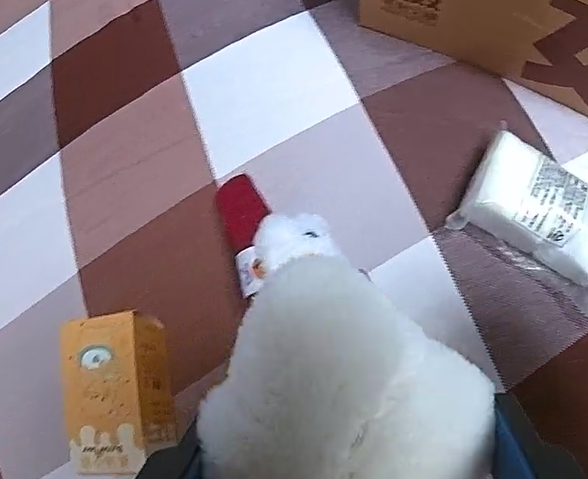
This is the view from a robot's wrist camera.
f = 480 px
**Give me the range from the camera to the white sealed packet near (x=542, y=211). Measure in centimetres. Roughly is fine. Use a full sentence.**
The distance from the camera to the white sealed packet near (x=542, y=211) is 24 centimetres.

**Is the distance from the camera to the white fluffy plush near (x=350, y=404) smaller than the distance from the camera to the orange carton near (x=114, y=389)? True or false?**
True.

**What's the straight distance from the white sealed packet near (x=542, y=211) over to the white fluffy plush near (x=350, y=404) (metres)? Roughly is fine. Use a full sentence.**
The white fluffy plush near (x=350, y=404) lies at a distance from the white sealed packet near (x=542, y=211) of about 0.20 metres.

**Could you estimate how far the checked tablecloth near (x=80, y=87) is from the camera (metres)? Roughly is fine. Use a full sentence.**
The distance between the lens and the checked tablecloth near (x=80, y=87) is 0.34 metres.

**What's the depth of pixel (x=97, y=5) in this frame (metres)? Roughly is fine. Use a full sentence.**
The estimated depth of pixel (x=97, y=5) from the camera is 0.38 metres.

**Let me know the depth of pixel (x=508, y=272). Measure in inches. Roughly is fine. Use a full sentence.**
Pixel (x=508, y=272) is at a depth of 10 inches.

